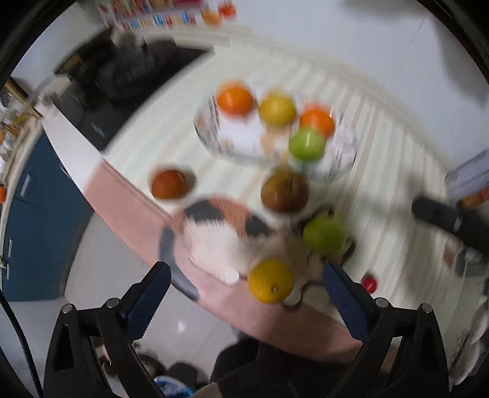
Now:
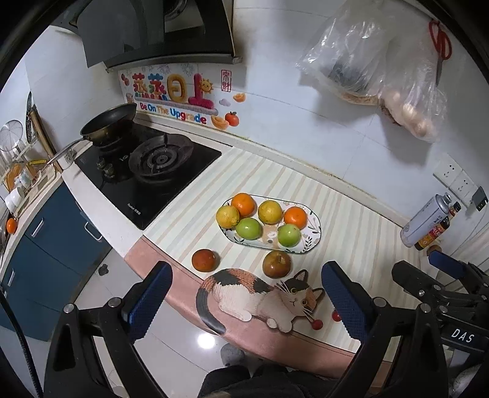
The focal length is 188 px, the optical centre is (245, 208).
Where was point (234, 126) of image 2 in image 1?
[231, 20]
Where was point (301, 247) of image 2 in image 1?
[326, 166]
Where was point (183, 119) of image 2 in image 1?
[170, 27]
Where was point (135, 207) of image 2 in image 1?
[101, 128]
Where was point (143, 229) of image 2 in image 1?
[104, 152]
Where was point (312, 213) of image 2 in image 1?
[343, 118]
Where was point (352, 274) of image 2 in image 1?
[394, 221]
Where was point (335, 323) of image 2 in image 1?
hidden
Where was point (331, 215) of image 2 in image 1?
[367, 130]
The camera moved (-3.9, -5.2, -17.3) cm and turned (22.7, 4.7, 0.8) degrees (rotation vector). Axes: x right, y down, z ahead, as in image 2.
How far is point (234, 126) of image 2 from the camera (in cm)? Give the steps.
Same point in image 1: (231, 20)
Lens distortion: too large to triangulate
Depth: about 66.1 cm
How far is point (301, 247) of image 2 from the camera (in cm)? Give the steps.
Same point in image 1: (326, 166)
Lens distortion: too large to triangulate
Depth: about 46.2 cm
